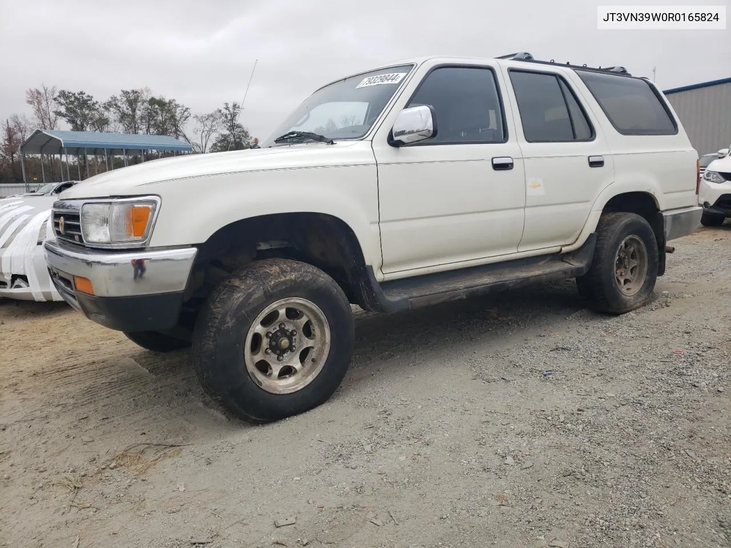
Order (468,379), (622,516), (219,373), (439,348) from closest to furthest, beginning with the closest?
1. (622,516)
2. (219,373)
3. (468,379)
4. (439,348)

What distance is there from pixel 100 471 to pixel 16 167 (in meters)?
31.7

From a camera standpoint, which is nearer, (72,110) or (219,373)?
(219,373)

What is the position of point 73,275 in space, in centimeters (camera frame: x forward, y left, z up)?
(280, 146, -1)

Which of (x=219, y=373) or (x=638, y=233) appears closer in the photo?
(x=219, y=373)

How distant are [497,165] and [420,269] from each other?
920 millimetres

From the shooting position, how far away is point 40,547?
83.7 inches

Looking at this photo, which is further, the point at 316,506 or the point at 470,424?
the point at 470,424

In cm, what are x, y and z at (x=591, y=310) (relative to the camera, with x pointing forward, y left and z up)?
(482, -195, -31)

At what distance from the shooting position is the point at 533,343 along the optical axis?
13.6ft

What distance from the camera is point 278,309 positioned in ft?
9.86

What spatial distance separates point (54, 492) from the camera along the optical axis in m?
2.49

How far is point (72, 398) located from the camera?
3.60m

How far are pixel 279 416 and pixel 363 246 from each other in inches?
41.8

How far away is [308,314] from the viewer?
3.12 meters

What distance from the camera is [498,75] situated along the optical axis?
13.3 ft

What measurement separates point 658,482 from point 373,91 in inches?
109

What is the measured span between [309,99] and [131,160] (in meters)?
14.9

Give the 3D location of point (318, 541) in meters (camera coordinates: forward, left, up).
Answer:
(2.07, 0.17, -0.99)

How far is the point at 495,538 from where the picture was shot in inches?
79.7

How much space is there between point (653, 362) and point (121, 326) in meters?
3.16

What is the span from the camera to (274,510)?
7.44ft

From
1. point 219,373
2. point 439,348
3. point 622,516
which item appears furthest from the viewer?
point 439,348
